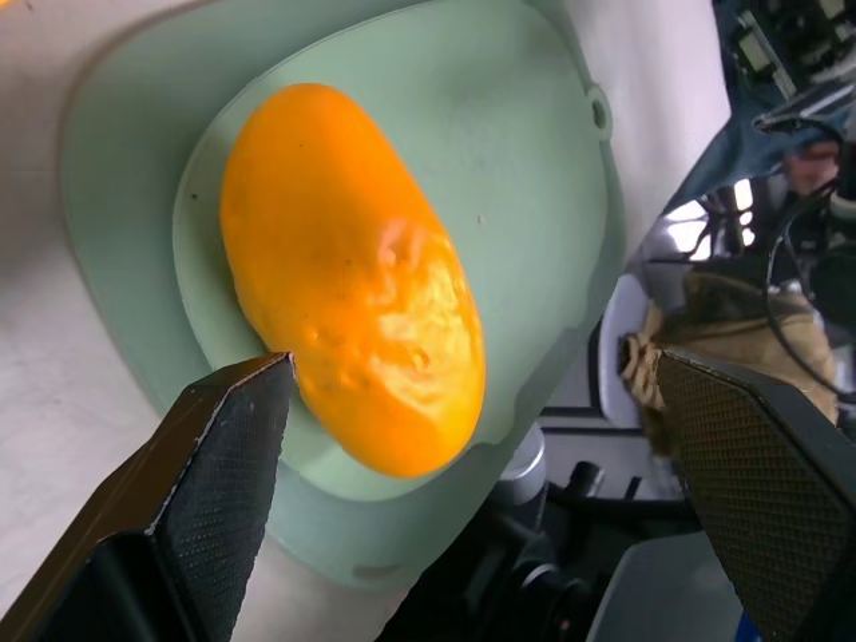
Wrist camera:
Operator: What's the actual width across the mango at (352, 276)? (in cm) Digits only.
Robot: 5.5
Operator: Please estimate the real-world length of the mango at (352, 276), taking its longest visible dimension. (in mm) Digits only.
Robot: 102
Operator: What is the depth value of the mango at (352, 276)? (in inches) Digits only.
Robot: 4.7
